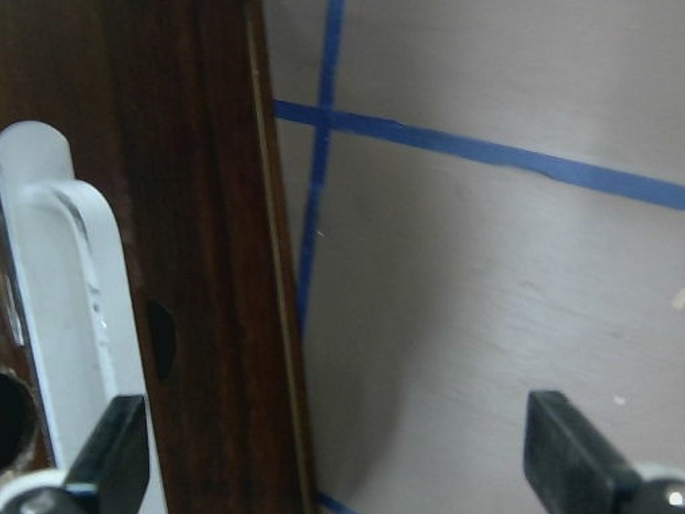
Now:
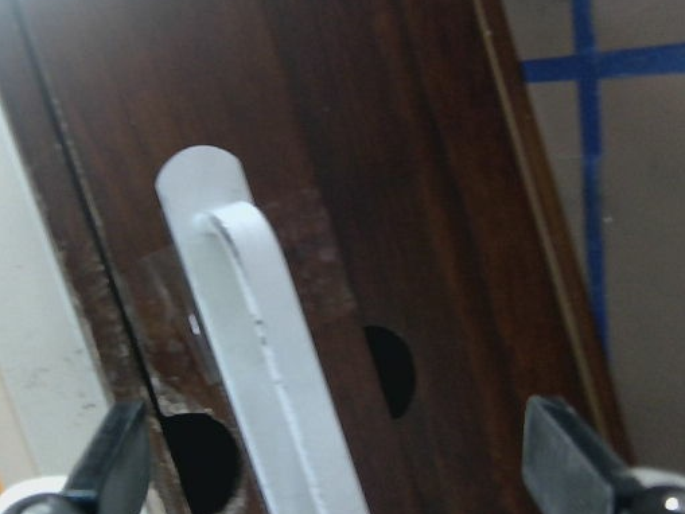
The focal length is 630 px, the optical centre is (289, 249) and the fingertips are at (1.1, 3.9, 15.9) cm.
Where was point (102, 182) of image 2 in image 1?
out of view
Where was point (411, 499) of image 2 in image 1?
[164, 448]
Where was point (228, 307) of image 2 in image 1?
[46, 276]
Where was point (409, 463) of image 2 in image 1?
[165, 418]
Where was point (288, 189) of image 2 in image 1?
[103, 174]
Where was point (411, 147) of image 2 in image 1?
[194, 154]
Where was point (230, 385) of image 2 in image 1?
[37, 347]
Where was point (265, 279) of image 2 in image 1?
[105, 252]
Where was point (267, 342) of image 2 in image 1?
[99, 308]
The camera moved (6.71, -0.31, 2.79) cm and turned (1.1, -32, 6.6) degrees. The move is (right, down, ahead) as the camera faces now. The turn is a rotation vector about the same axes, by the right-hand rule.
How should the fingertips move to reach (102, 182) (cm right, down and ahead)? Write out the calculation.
In image 1: out of view, so can't triangulate
Estimated depth ≈ 20.0 cm
Right of the camera = (x - centre x) * depth / focal length = (102 - 289) * 20.0 / 630 = -5.9 cm
Down from the camera = (y - centre y) * depth / focal length = (182 - 249) * 20.0 / 630 = -2.1 cm
Offset = (right, down, depth) - fingertips = (-5.9, -2.1, 20.0) - (1.1, 3.9, 15.9) = (-7.0, -6.0, 4.1) cm
Would the fingertips close on that exact spot? no
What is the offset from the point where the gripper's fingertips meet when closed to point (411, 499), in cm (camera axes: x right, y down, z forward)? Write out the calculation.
In image 1: (164, 448)
Lens distortion: small
Without the rotation = (164, 448) rotated by (-1.1, 32, -6.6) degrees = (555, 466)
Parallax in x = 555 - 411 = 144 px
Pixels from centre = 555 - 289 = 266 px
Depth = (focal length * move right - pixels from centre * move ahead) / parallax = (630 * 6.71 - 266 * 2.79) / 144 = (4227.3 - 742.14) / 144 = 3485.16 / 144 = 24.2 cm
Right of the camera = (x - centre x) * depth / focal length = (411 - 289) * 24.2 / 630 = 4.7 cm
Down from the camera = (y - centre y) * depth / focal length = (499 - 249) * 24.2 / 630 = 9.6 cm
Offset = (right, down, depth) - fingertips = (4.7, 9.6, 24.2) - (1.1, 3.9, 15.9) = (3.6, 5.7, 8.3) cm
Would the fingertips close on that exact spot? no
